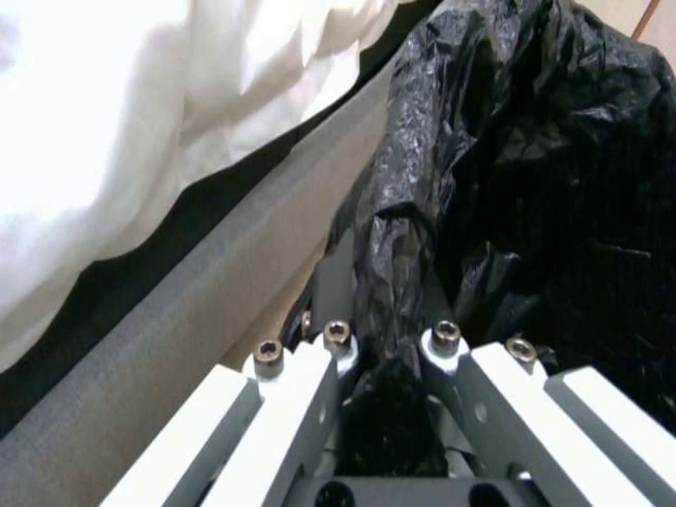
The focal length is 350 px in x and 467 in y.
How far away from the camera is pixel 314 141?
1.790ft

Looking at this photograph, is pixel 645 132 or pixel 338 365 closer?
pixel 338 365

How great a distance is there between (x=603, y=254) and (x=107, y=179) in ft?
0.877

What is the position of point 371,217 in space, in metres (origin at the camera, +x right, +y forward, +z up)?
(0.011, 0.112, 0.008)

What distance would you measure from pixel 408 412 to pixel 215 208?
346 mm

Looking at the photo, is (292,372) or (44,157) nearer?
(292,372)

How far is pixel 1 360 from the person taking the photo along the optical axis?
180 millimetres

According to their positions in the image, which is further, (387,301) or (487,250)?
(487,250)

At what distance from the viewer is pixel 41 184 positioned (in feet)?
0.502

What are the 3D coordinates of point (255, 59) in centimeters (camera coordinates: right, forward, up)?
(-6.1, 25.5, 10.7)

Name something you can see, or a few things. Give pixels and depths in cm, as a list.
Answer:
- crinkly black bag [549, 177]: 18.0 cm

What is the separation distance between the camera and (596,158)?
6.65 inches

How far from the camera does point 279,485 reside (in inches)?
2.54

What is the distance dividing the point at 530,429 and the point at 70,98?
0.202 m

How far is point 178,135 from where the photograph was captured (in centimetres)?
23.0

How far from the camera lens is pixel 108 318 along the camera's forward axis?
12.22 inches

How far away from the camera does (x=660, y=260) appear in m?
0.173

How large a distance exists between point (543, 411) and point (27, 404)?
0.360m
